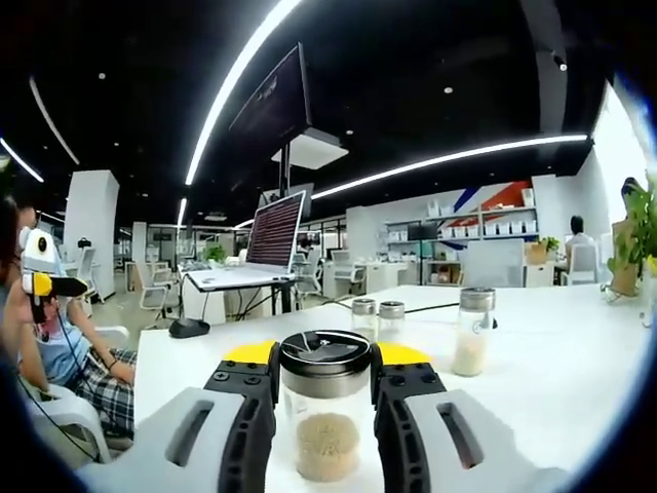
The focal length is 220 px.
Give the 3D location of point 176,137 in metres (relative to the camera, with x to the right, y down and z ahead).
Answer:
(-2.404, -1.732, 2.510)

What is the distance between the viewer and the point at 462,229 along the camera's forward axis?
4.292 metres

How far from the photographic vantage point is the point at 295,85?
0.491 metres

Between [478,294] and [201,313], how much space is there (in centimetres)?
204.5

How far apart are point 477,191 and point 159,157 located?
267.88 inches

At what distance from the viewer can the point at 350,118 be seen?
9.166 feet

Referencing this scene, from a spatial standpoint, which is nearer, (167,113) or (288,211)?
(288,211)

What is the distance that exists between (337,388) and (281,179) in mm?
761

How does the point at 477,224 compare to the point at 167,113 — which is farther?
the point at 477,224

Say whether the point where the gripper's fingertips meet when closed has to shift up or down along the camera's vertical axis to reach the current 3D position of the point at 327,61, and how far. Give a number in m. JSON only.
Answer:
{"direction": "up", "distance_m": 2.048}

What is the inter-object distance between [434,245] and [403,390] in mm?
5426

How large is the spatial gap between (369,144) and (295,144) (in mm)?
1374

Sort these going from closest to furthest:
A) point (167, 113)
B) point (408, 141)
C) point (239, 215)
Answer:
point (167, 113) → point (408, 141) → point (239, 215)

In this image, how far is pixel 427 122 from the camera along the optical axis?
2.734m

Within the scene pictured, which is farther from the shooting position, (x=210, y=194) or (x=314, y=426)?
(x=210, y=194)

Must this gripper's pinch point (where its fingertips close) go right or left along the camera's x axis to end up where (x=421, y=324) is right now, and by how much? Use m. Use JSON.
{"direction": "right", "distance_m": 0.223}

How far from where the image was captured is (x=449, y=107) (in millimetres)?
2255

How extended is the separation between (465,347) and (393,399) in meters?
0.250

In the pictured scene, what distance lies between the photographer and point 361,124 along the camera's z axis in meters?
2.943

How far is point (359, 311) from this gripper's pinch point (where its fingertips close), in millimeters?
261

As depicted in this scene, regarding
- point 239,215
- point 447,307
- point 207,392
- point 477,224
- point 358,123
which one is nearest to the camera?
point 207,392

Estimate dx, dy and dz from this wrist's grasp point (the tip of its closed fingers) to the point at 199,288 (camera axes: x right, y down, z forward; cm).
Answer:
(-29.5, 4.0, 29.1)

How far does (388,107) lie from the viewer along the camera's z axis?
2490mm

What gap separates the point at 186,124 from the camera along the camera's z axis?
2.313 m

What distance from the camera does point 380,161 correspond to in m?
4.085

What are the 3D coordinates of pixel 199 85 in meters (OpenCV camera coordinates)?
(-1.492, -1.879, 1.683)

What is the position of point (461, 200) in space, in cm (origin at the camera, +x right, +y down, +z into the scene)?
(325.2, -107.9, 441.3)
